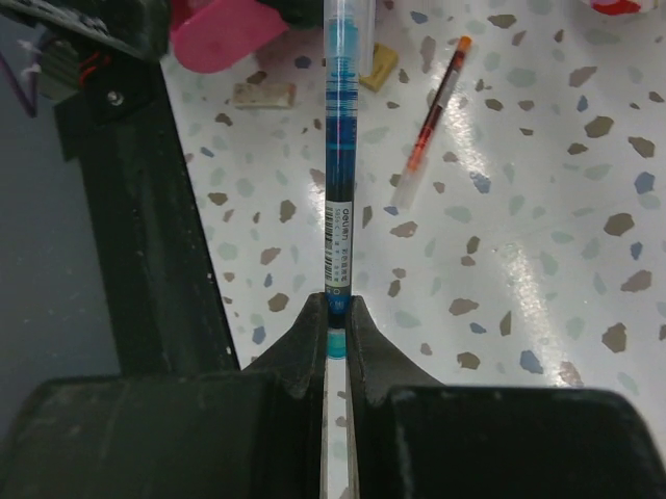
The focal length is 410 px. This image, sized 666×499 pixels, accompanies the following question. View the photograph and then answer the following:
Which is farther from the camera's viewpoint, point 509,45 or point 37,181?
point 37,181

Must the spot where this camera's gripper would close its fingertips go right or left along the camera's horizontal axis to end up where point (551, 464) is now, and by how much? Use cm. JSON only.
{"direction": "right", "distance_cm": 1.7}

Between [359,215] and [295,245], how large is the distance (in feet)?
0.20

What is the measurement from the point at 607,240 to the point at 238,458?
12.41 inches

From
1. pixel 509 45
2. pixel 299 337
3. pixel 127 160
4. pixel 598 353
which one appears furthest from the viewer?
pixel 127 160

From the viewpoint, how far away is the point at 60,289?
0.40m

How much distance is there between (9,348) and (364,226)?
1.257 feet

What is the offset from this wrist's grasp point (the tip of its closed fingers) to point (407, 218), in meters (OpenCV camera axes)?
(0.053, -0.047, 0.170)

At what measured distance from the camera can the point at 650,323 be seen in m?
0.27

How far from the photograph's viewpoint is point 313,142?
0.35 metres

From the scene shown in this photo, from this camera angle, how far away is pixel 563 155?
0.29 m

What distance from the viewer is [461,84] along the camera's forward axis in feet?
1.04

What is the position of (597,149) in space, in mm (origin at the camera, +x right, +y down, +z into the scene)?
(182, -76, 287)

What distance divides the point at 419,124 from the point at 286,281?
0.17 metres

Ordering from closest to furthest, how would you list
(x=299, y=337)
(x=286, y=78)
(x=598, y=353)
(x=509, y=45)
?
(x=299, y=337)
(x=598, y=353)
(x=509, y=45)
(x=286, y=78)

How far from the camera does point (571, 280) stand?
28.4 cm

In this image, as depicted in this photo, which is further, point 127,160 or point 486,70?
point 127,160

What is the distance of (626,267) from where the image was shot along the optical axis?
0.28 meters

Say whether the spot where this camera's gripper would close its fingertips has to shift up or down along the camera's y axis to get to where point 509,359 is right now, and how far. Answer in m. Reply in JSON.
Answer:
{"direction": "down", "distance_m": 0.056}

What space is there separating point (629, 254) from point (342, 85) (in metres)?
0.26

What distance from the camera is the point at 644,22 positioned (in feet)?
0.94

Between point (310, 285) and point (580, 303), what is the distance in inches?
7.81

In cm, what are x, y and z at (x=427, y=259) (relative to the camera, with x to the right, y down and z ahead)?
(6.5, 0.3, 31.2)

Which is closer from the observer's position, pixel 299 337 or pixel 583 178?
pixel 299 337

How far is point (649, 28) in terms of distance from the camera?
0.938 feet

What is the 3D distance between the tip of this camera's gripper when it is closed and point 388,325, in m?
0.17

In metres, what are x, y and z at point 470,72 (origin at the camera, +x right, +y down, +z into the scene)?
(0.101, -0.143, 0.317)
